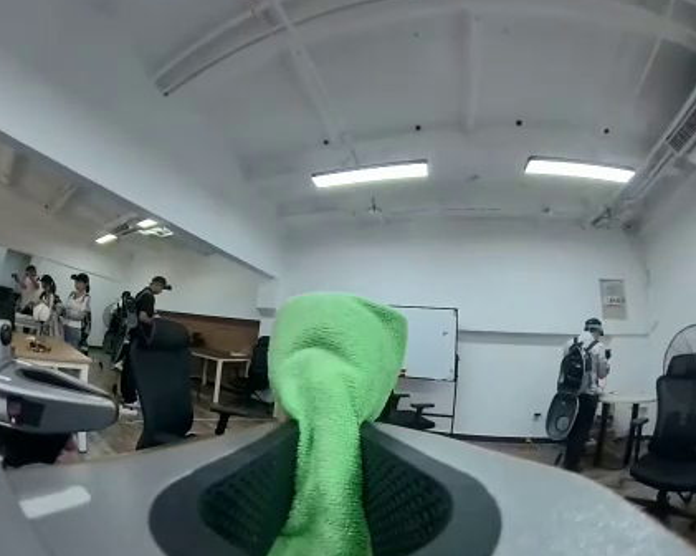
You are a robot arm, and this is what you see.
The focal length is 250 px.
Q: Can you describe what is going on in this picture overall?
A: A wide-angle view shows a white-walled room with office chairs, tables and a whiteboard. A bright green fabric item stands up in the foreground, over a grey and black device. Several people, some with backpacks, are standing in the background on both sides.
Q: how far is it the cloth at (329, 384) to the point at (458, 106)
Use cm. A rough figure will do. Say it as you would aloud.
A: Two hundred eighty-nine centimetres.
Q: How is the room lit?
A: It is lit by bright rectangular ceiling lights.
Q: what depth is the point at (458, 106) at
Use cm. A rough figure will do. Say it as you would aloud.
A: Two hundred thirteen centimetres.
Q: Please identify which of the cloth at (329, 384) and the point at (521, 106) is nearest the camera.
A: The cloth at (329, 384).
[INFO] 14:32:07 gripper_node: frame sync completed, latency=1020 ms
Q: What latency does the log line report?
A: 1020 ms
